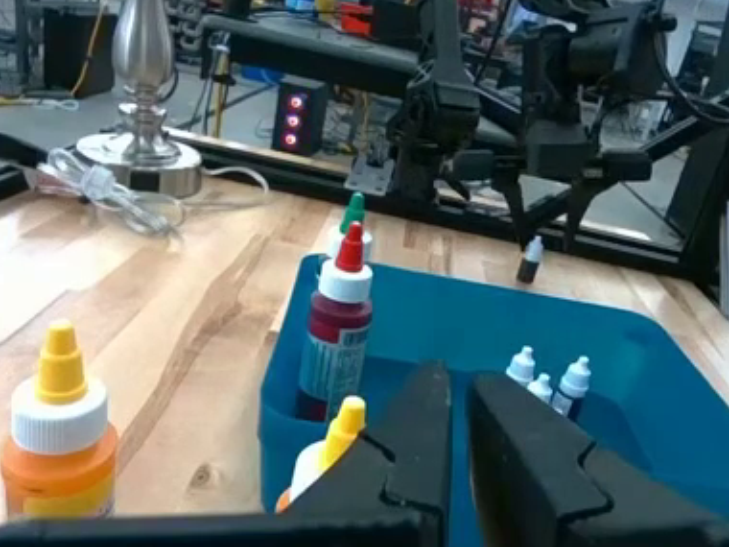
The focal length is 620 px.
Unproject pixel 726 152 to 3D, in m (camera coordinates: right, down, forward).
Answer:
(0.449, -0.150, 0.739)

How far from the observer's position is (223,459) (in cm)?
38.3

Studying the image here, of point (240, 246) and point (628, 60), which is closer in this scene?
point (628, 60)

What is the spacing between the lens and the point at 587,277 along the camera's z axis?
2.452 ft

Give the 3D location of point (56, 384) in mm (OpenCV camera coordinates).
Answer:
(-97, 35, 202)

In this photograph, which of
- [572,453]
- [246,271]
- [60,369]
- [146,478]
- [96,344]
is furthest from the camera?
[246,271]

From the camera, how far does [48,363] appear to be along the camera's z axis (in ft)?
0.66

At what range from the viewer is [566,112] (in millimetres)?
565

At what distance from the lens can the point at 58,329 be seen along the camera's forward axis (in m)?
0.20

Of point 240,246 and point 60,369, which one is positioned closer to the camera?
point 60,369

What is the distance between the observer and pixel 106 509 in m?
0.22

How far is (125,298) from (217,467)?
213 millimetres

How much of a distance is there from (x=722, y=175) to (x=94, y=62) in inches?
172.74

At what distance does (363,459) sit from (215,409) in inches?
14.89

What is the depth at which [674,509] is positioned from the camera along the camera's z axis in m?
0.06

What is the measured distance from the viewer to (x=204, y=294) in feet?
1.83

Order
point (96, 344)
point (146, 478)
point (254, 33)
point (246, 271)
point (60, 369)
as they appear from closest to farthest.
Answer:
point (60, 369) < point (146, 478) < point (96, 344) < point (246, 271) < point (254, 33)

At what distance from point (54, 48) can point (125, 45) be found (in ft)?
13.15

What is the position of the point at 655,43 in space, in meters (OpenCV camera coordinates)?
(0.242, -0.192, 0.501)

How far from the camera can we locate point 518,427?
0.08m

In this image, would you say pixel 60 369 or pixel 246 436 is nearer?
pixel 60 369

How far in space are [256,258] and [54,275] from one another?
18.3 centimetres

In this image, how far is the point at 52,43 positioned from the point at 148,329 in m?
4.33
